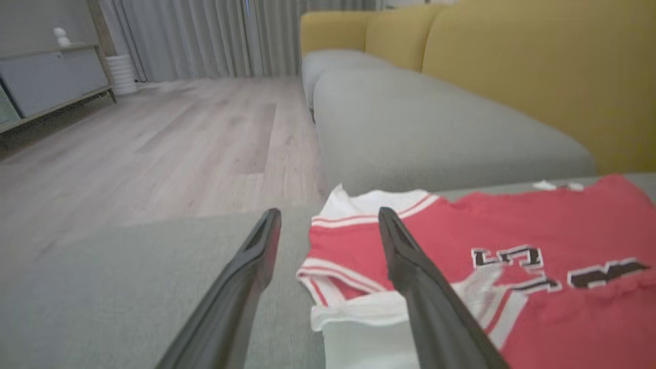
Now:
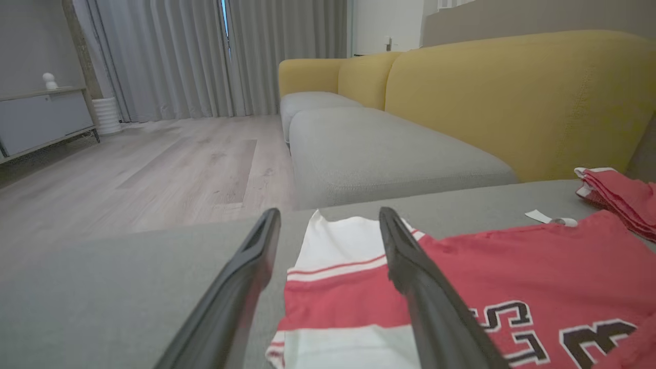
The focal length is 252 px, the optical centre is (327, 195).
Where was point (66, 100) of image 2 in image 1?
[79, 57]
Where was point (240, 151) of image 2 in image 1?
[259, 116]
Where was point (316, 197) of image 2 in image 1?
[357, 178]
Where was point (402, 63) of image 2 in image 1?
[448, 16]
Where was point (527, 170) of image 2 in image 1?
[605, 155]
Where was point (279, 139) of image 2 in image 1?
[300, 103]
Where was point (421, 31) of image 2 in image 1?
out of view
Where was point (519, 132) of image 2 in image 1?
[603, 109]
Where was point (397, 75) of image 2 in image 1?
[441, 31]
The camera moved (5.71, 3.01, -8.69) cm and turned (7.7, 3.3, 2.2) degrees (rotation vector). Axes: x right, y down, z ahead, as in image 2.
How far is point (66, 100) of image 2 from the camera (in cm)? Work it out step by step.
Same point in image 1: (79, 57)
Lens distortion: too large to triangulate
Estimated depth ≈ 186.4 cm
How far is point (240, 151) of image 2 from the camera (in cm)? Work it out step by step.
Same point in image 1: (259, 116)
Lens distortion: small
Without the rotation = (259, 116) rotated by (-7.7, -3.3, -2.2) degrees = (243, 154)
Parallax in x = 243 − 240 = 3 px, too small to triangulate
Estimated depth ≈ 191.7 cm
